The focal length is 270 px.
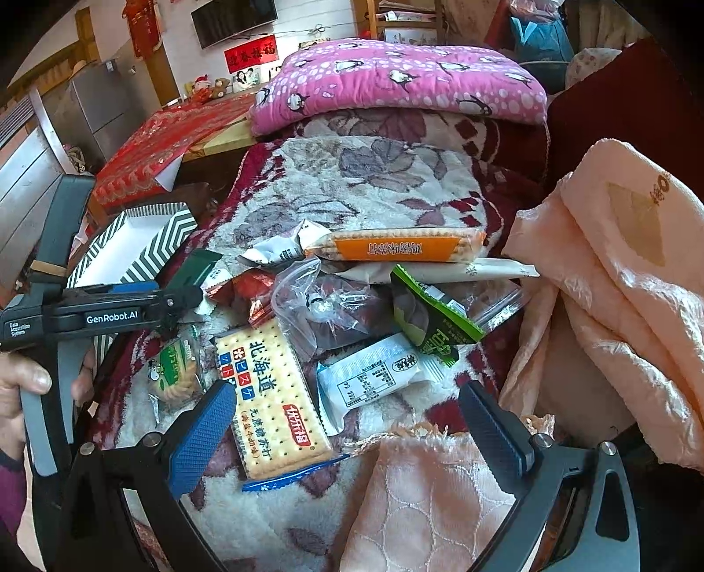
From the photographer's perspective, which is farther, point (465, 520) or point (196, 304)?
point (196, 304)

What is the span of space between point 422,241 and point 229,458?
193 millimetres

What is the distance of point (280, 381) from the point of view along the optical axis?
16.7 cm

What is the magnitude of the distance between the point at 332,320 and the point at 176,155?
696 mm

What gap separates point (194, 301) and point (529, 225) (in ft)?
1.008

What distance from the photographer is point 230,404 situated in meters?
0.100

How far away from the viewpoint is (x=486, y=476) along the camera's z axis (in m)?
0.108

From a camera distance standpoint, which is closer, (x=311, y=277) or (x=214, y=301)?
(x=311, y=277)

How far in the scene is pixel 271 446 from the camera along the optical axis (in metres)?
0.142

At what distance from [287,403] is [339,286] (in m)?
0.083

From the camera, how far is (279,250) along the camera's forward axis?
194 mm

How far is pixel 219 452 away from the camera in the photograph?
154 millimetres

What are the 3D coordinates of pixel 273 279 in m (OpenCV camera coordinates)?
(-0.057, -0.018, 0.201)

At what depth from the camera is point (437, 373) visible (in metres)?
0.168

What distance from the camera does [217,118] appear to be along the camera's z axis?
734 mm

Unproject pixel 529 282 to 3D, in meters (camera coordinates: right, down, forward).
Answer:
(0.159, -0.018, 0.197)

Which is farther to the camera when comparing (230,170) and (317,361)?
(230,170)
